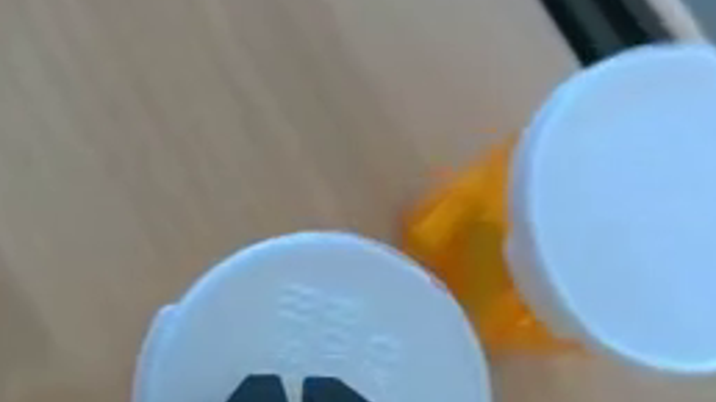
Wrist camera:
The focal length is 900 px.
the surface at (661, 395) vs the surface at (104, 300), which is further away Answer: the surface at (661, 395)
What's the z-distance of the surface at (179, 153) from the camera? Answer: around 18.3 cm
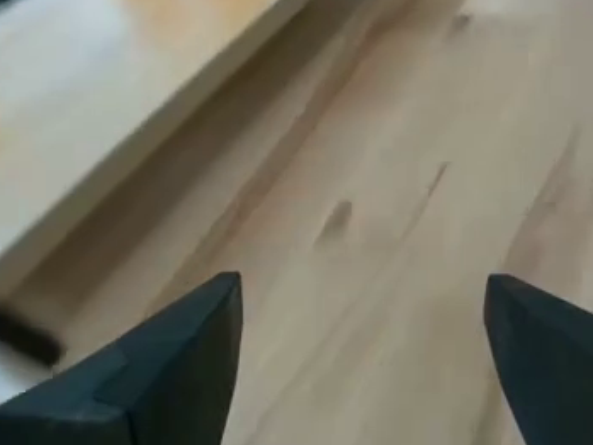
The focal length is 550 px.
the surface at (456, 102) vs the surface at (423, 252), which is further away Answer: the surface at (456, 102)
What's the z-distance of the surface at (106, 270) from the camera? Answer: around 27.5 cm
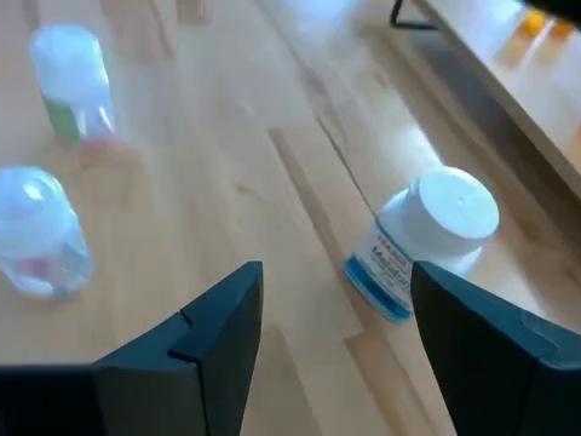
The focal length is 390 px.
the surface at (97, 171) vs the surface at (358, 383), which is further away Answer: the surface at (97, 171)
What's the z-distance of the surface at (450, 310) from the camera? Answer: around 8.3 cm
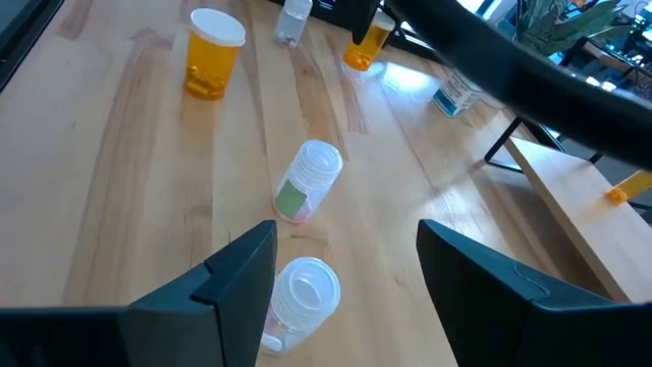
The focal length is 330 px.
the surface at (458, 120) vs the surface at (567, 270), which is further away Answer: the surface at (458, 120)
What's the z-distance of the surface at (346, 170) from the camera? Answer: around 33.5 cm
